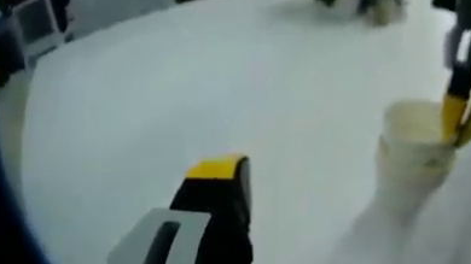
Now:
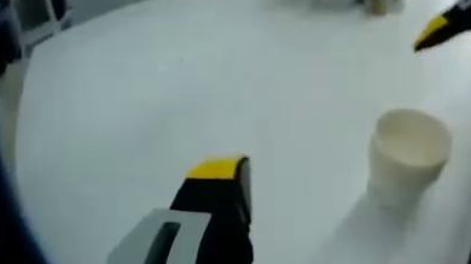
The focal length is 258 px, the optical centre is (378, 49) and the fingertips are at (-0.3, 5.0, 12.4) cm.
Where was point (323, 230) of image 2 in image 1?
[328, 236]
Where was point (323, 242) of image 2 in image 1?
[328, 248]
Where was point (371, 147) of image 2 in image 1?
[377, 152]
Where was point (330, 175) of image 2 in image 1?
[335, 181]
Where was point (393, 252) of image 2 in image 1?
[401, 257]
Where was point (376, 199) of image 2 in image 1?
[382, 204]
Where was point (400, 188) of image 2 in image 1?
[407, 191]
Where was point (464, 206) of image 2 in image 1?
[470, 211]
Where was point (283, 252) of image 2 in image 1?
[287, 257]
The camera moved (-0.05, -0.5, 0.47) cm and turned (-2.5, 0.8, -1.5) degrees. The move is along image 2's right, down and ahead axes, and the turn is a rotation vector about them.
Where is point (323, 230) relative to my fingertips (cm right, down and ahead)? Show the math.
In image 1: (328, 236)
Lens distortion: too large to triangulate
Depth by eye ≈ 21.5 cm
Right of the camera ≈ -5.8 cm
Down from the camera ≈ 18.9 cm
Offset = (right, down, depth) - fingertips = (-5.8, 18.9, 21.5) - (-0.3, 5.0, 12.4) = (-5.5, 13.9, 9.1) cm
Is that point where the fingertips would close? no
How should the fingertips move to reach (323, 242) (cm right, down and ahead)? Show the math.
In image 1: (328, 248)
Lens distortion: too large to triangulate
Depth by eye ≈ 20.2 cm
Right of the camera ≈ -5.6 cm
Down from the camera ≈ 19.6 cm
Offset = (right, down, depth) - fingertips = (-5.6, 19.6, 20.2) - (-0.3, 5.0, 12.4) = (-5.3, 14.6, 7.8) cm
Is that point where the fingertips would close? no
